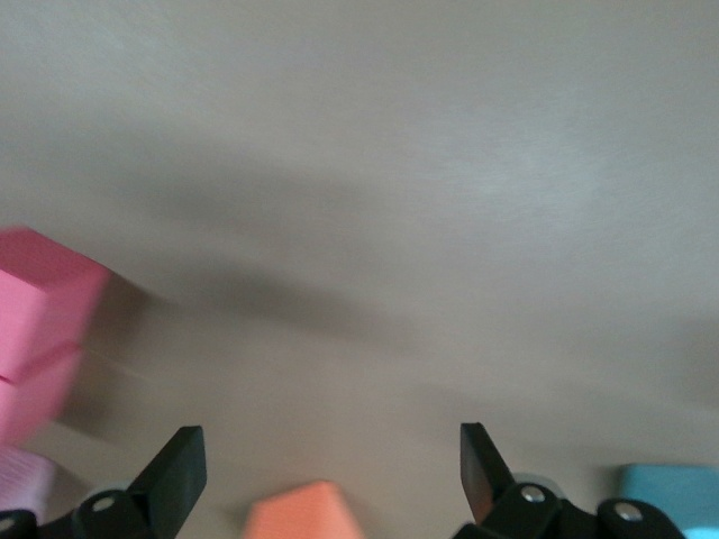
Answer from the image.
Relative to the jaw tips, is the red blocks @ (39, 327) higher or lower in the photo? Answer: higher
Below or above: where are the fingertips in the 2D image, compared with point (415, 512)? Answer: above
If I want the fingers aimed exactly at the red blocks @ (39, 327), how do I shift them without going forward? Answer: 17.4 cm left, 1.8 cm up
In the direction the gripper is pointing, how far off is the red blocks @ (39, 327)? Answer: about 8.8 cm
